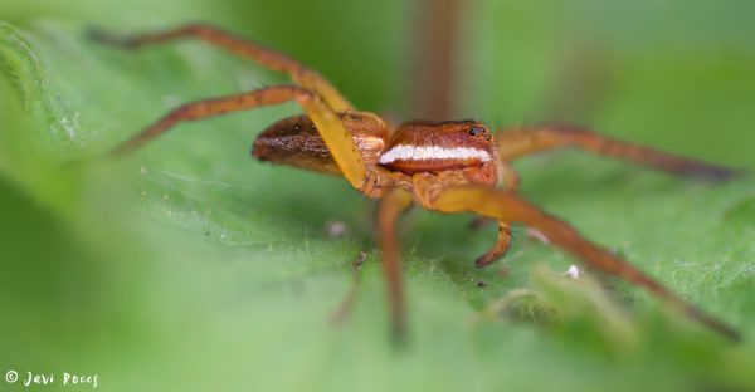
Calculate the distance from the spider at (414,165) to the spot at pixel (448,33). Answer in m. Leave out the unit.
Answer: 0.019
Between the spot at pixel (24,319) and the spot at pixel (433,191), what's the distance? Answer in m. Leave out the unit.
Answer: 0.021
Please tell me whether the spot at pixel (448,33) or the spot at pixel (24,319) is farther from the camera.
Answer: spot at pixel (448,33)
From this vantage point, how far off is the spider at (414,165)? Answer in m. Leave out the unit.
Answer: 0.064
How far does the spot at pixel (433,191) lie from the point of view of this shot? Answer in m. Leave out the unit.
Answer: 0.063
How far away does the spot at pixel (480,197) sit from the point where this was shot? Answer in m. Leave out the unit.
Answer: 0.058
